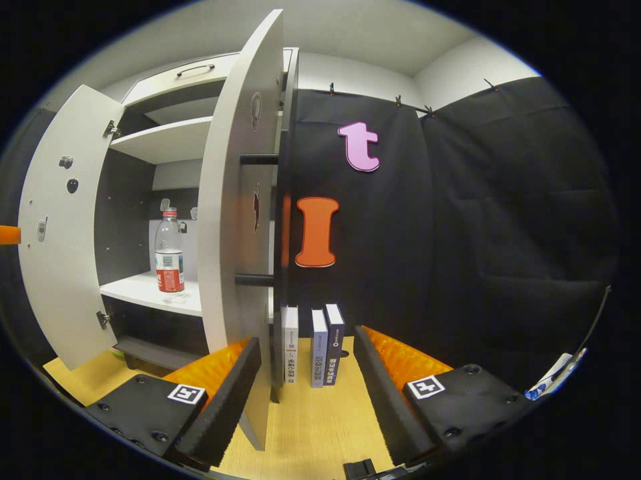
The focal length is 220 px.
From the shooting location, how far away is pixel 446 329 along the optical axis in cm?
74.4

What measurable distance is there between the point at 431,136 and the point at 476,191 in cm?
39.7

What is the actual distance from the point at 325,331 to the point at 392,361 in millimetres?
384

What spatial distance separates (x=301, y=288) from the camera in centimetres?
76.9

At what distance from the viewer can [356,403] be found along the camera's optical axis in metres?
0.407

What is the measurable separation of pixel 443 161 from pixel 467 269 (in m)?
0.549

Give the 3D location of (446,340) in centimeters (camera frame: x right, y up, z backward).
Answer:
(57.0, -49.1, -72.7)

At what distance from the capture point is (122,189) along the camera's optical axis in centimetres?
40.7

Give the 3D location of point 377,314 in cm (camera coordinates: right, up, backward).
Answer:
(24.5, -35.0, -82.4)

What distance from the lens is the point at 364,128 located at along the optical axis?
817 millimetres

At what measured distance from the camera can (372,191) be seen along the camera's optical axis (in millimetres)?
813

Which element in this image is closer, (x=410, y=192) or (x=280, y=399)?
(x=280, y=399)

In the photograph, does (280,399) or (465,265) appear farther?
(465,265)

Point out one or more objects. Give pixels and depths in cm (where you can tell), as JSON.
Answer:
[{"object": "bottle", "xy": [169, 257], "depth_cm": 33.1}, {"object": "wooden floor", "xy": [312, 427]}]

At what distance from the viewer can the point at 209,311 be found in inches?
4.24

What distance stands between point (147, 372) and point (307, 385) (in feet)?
1.674

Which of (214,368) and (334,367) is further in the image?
(334,367)

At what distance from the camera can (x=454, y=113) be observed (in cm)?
68.5
